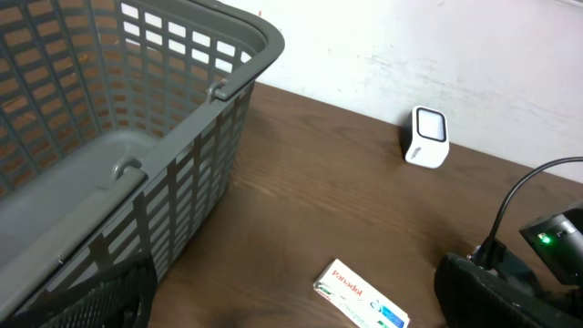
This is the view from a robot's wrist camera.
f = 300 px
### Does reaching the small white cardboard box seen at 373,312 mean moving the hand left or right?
Right.

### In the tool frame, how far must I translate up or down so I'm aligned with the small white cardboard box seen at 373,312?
277 mm down.

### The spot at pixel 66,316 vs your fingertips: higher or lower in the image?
Lower.

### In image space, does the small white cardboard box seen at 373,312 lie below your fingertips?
Yes.

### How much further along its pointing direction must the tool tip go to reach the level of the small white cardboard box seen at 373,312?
~193 mm.

